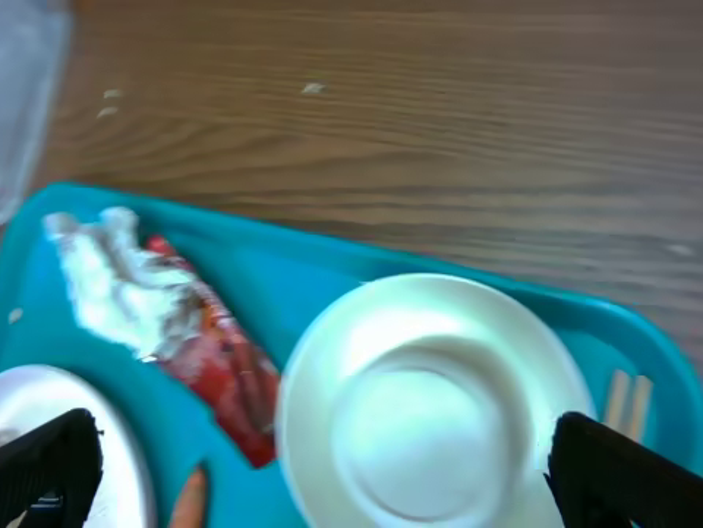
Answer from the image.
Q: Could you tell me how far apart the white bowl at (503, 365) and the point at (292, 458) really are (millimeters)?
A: Close to 92 mm.
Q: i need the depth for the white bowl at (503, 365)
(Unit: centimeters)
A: The depth is 18.0 cm.
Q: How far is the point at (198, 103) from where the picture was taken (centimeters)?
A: The camera is 31.1 cm from the point at (198, 103).
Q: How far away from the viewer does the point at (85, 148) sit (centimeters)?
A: About 33.7 cm from the camera.
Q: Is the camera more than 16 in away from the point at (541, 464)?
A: no
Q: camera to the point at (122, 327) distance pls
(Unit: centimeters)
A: It's about 24.8 cm away.
